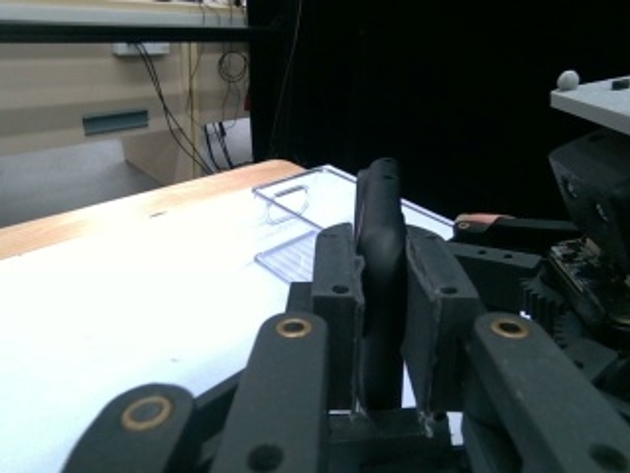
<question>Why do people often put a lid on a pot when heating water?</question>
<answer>A lid traps heat and steam, so the water boils sooner and uses less energy.</answer>
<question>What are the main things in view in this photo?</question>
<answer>Black gripper, dark object, clear plastic container, table, cables</answer>
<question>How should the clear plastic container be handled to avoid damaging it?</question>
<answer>Grip gently by the edges, without squeezing hard</answer>
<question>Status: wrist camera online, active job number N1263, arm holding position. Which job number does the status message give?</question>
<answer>N1263</answer>
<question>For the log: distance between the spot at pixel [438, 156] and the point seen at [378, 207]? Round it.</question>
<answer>49 in.</answer>
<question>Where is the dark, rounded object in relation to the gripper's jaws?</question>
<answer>Between the two jaws</answer>
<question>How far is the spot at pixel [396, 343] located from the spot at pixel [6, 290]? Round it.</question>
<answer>14 in.</answer>
